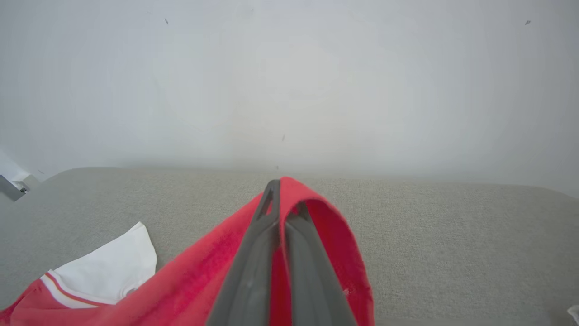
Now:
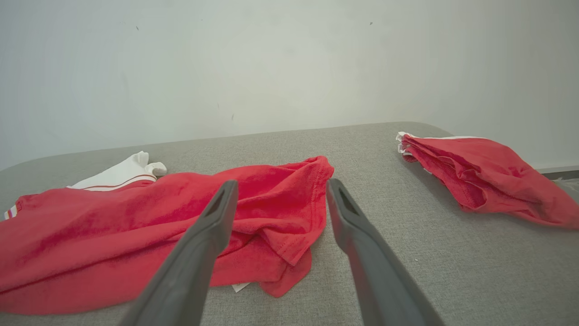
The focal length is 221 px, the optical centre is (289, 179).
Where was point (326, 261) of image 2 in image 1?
out of view
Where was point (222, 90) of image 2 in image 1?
[274, 108]
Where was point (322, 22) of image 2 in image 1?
[441, 16]
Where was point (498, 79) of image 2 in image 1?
out of view
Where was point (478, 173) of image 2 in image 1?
out of view
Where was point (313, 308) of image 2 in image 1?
out of view
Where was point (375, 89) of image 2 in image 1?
[502, 121]
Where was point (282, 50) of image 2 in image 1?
[366, 58]
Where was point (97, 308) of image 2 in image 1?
out of view
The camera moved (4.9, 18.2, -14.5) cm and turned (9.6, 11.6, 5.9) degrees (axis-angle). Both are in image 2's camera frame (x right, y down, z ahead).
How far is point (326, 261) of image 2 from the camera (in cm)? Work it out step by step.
Same point in image 1: out of view, so can't triangulate
Estimated depth ≈ 20.6 cm
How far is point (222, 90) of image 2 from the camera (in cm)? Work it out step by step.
Same point in image 1: (274, 108)
Lens distortion: small
Without the rotation = (274, 108) rotated by (-9.6, -11.6, -5.9) degrees = (224, 150)
Shift in y = 150 - 90 = 60 px
Pixels from centre = 150 - 179 = -29 px
Depth = (focal length · move down - pixels from centre · move ahead) / shift = (221 · 18.2 - (-29) · (-14.5)) / 60 = (4022.2 - 420.5) / 60 = 3601.7 / 60 = 60.0 cm
